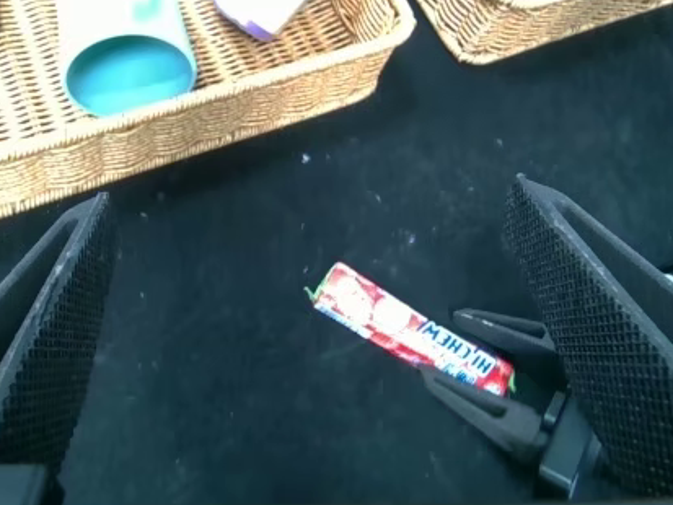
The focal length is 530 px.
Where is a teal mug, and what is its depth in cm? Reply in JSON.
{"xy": [127, 83], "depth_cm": 32.4}
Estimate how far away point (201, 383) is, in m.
0.297
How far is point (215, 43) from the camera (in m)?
0.385
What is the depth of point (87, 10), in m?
0.285
